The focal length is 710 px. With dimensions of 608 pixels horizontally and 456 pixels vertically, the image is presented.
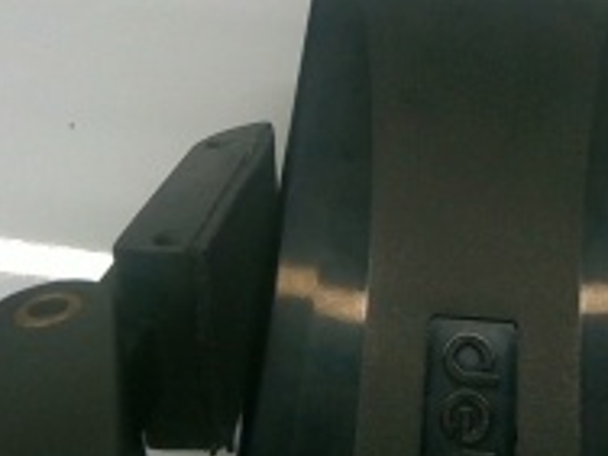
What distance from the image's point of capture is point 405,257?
0.078m

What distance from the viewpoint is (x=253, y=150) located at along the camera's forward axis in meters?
0.087

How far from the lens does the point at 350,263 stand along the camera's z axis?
0.079 m

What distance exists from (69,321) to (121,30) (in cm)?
9.1

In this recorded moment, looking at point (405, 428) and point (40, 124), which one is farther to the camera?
point (40, 124)

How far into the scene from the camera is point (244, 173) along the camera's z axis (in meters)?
0.082

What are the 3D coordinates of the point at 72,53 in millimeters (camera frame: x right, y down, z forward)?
(-44, -34, 144)

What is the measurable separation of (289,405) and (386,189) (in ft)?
0.085

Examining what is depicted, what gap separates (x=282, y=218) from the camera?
0.082m

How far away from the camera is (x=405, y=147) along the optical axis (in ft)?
0.269

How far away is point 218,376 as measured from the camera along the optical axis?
7.4 cm

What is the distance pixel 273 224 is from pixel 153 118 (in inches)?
2.37

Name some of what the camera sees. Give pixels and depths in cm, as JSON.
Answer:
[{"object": "black eraser", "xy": [473, 166], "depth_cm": 8.0}]

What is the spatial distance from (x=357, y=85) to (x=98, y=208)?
0.064 metres

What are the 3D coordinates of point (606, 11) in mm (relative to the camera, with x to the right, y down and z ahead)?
(38, -28, 84)

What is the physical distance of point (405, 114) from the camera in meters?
0.083

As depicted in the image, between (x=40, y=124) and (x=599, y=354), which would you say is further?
(x=40, y=124)
